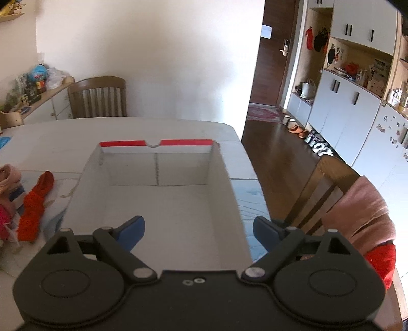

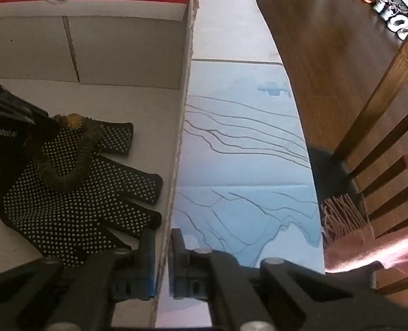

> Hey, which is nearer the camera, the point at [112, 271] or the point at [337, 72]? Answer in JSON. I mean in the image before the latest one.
{"value": "point at [112, 271]"}
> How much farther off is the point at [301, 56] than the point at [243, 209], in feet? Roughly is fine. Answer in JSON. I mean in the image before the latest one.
{"value_ft": 6}
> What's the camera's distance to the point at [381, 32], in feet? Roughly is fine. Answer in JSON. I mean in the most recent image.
{"value_ft": 6}
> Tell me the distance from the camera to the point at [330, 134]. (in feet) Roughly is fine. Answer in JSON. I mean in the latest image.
{"value_ft": 4}
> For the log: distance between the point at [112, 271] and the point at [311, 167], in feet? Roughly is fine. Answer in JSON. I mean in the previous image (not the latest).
{"value_ft": 7}
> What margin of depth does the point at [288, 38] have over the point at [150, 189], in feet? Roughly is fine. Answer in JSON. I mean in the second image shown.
{"value_ft": 4}
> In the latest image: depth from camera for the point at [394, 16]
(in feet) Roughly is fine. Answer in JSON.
{"value_ft": 6}
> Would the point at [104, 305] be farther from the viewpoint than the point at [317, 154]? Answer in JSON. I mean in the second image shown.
{"value": false}
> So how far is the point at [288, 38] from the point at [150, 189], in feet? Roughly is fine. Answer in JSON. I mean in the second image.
{"value_ft": 5}
